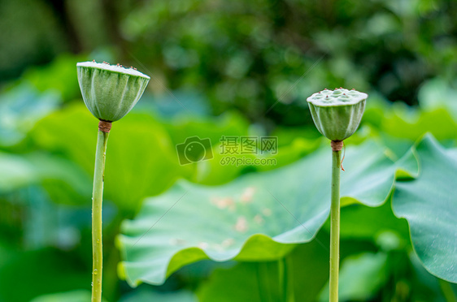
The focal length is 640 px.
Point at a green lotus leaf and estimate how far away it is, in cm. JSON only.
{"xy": [247, 214], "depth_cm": 116.1}
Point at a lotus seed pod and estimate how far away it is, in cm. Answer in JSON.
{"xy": [110, 88], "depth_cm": 76.4}
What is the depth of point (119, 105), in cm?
76.8
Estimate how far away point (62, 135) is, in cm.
162.3
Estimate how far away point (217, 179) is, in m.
1.388
